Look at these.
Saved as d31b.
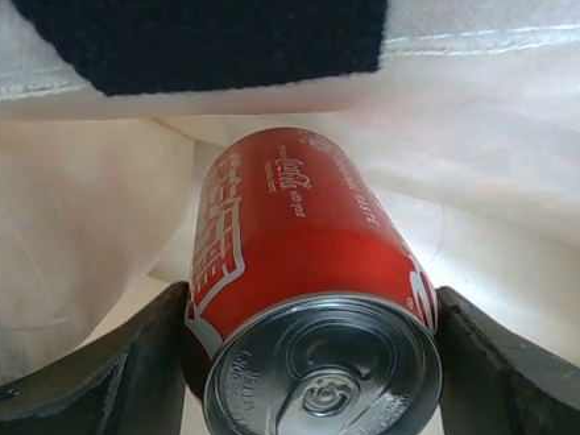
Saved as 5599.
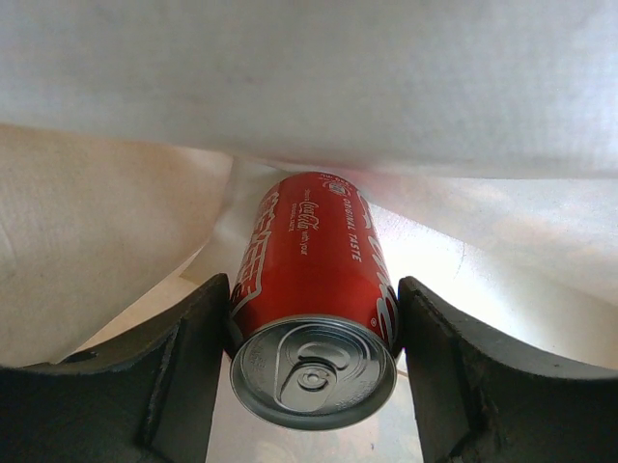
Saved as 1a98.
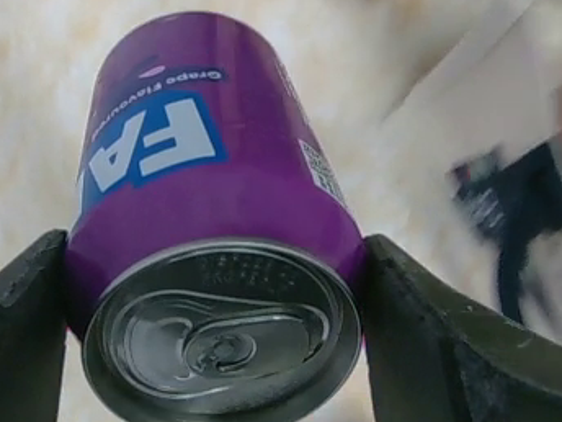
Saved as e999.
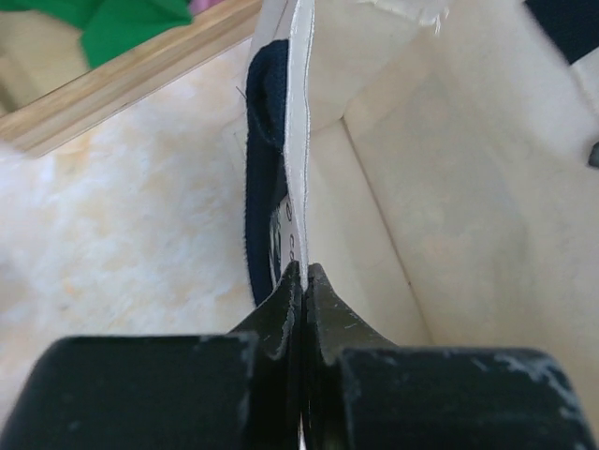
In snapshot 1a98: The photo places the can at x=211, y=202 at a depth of 11 centimeters.
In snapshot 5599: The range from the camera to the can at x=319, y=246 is 13 centimeters.
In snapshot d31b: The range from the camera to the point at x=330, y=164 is 14 centimeters.
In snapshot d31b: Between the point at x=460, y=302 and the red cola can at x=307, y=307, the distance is 4 centimeters.
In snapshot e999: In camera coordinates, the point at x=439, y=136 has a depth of 26 centimeters.
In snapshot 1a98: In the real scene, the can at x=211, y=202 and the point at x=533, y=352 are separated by 6 centimeters, point to point.
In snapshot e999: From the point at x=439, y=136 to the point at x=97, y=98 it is 28 centimeters.
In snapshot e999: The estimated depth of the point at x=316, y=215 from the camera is 35 centimeters.
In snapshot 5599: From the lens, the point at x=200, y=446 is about 10 centimeters away.
